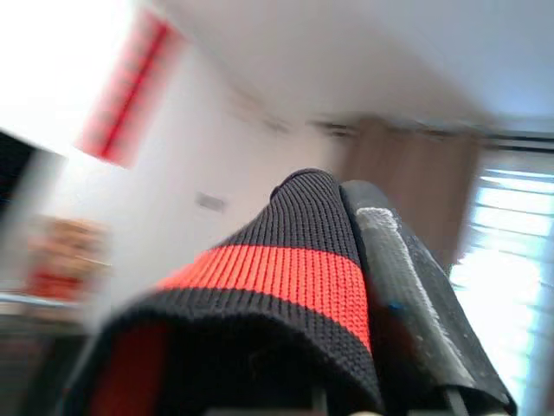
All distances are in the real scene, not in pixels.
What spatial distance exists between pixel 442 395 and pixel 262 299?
0.037m

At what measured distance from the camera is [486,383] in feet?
0.214

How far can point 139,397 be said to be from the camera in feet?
0.235

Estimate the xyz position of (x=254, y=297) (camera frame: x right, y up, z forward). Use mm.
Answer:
(-5, -19, 71)

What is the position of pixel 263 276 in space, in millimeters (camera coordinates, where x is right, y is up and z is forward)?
(-3, -16, 76)

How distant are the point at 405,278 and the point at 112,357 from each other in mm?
63

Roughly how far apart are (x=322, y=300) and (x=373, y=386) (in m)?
0.018

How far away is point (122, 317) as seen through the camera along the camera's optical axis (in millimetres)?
70

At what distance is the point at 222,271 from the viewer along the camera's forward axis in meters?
0.079

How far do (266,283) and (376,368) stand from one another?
0.029 metres

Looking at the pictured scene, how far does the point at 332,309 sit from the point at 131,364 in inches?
1.67

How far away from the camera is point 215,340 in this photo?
6.9cm

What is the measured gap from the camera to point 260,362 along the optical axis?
0.070m

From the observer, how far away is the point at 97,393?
0.069 m

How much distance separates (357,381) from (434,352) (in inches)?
0.73

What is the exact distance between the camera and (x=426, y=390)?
0.217 ft

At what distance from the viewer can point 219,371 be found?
0.072 metres

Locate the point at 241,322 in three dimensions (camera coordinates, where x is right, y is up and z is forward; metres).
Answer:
(-0.007, -0.023, 0.067)
